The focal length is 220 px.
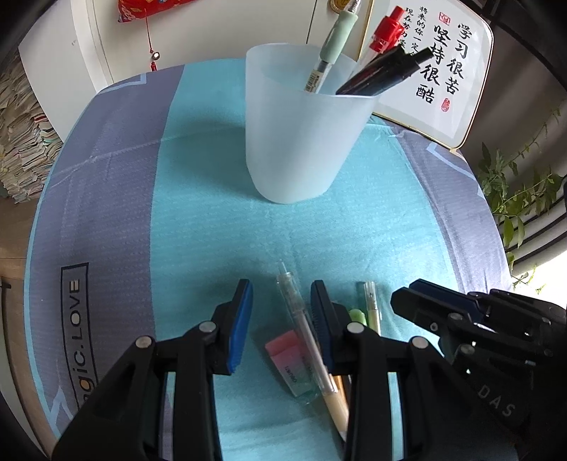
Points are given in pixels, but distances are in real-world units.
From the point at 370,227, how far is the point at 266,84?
129 millimetres

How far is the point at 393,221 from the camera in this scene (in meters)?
0.169

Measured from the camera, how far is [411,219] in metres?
0.173

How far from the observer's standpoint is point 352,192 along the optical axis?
6.85 inches

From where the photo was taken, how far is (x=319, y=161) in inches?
4.66

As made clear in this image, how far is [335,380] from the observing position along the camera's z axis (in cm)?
10.4

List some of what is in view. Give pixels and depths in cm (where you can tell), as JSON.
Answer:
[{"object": "clear pen", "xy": [305, 333]}, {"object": "frosted cup", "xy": [301, 124], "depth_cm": 8.8}]

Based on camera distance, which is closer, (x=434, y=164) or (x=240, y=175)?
(x=240, y=175)

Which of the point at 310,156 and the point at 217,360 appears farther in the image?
the point at 310,156

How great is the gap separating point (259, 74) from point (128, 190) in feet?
0.466

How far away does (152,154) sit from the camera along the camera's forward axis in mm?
162

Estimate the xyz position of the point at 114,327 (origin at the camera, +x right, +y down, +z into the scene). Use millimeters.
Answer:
(-119, 67, 105)

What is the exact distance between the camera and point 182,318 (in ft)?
0.391

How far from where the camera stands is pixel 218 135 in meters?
0.179

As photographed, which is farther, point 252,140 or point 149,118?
point 149,118

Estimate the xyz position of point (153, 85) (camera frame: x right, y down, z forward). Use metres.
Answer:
(-0.180, -0.200, 0.207)

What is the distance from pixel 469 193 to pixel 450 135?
0.283ft

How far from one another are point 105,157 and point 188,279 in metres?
0.160
